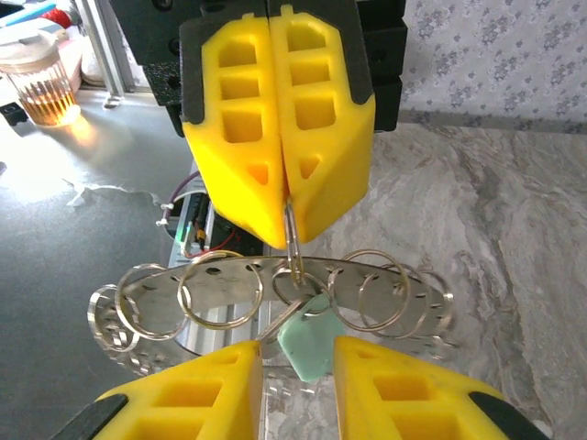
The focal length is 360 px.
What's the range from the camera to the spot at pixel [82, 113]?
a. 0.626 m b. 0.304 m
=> a
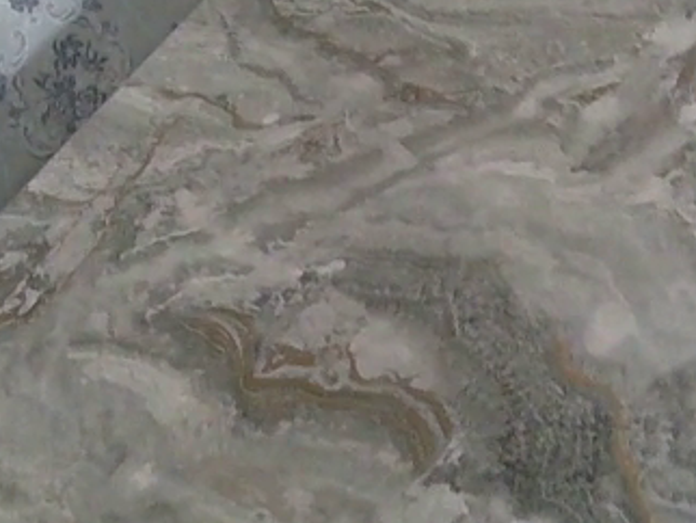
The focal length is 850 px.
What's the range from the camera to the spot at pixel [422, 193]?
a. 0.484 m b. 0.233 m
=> b
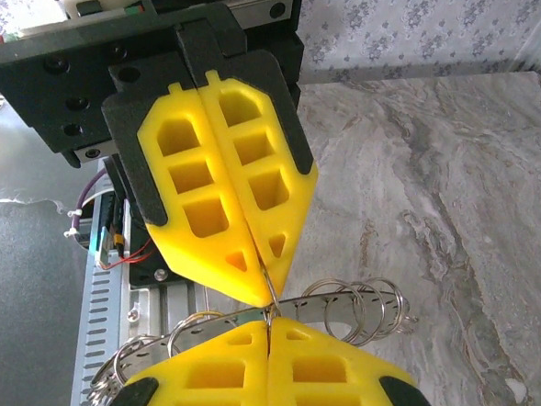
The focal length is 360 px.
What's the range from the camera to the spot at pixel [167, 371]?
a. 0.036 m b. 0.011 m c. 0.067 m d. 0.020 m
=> c
